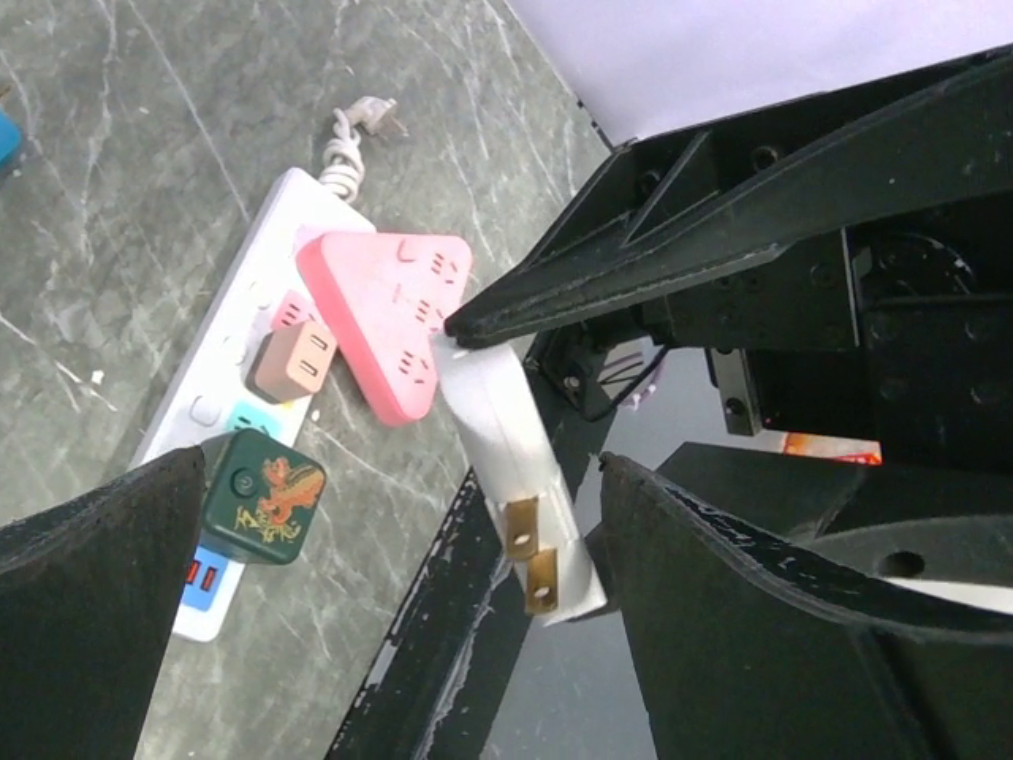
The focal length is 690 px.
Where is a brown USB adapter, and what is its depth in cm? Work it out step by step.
Location: (292, 364)
Opposite edges: (272, 402), (313, 322)
Size in pixels = sqrt((313 - 272)^2 + (402 - 322)^2) = 90 px
Physical size ≈ 5.3 cm
Distance = focal length * physical size / size in pixels = 690 * 5.3 / 90 = 40.6 cm
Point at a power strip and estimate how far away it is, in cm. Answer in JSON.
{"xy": [208, 407], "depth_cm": 39.3}
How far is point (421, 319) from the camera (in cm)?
47.3
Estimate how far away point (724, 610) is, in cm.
8.5
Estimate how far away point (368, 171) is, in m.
0.549
